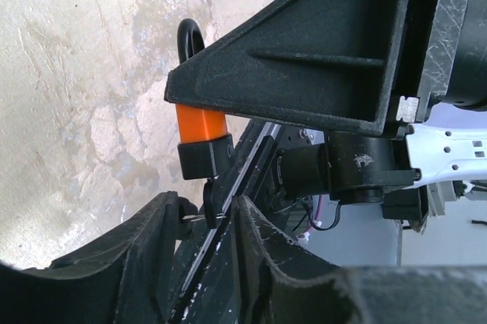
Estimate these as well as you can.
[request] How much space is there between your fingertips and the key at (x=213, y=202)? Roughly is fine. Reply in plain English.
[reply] Straight-line range from the fingertips to the key at (x=213, y=202): 13 mm.
